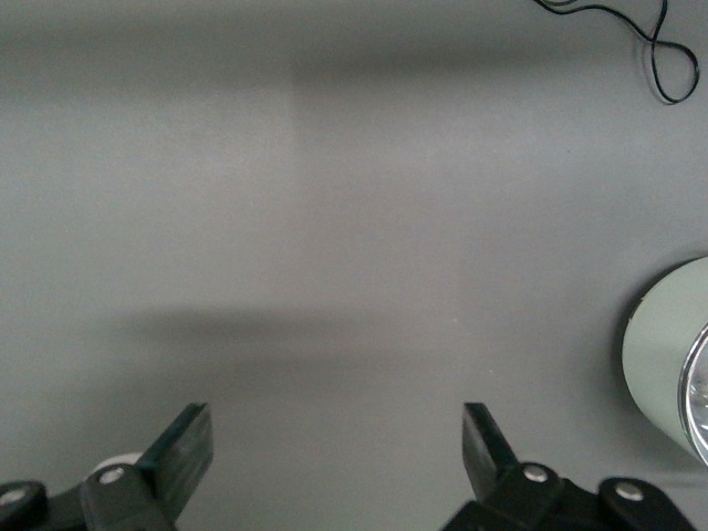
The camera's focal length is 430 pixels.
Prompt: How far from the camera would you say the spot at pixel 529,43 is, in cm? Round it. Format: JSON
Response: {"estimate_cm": 50}

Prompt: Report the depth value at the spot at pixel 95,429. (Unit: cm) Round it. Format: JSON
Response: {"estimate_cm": 63}

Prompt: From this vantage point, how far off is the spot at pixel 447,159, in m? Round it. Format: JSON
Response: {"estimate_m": 0.53}

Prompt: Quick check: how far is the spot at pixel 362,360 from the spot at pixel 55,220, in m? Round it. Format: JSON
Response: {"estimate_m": 0.47}

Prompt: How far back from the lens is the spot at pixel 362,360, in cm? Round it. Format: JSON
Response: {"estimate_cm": 58}

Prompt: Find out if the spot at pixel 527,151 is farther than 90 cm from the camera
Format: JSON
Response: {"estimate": false}

